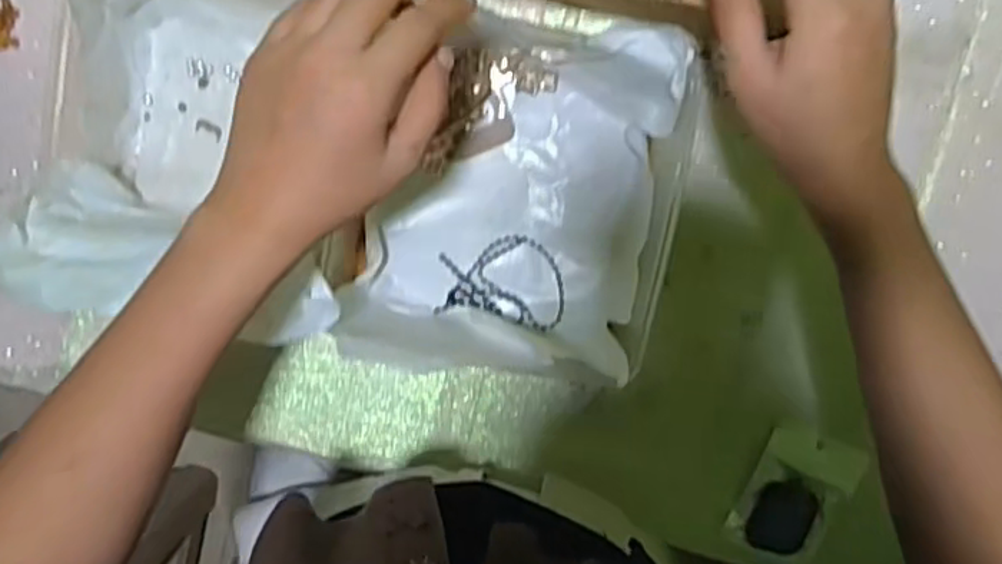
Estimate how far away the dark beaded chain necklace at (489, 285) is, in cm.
55.5
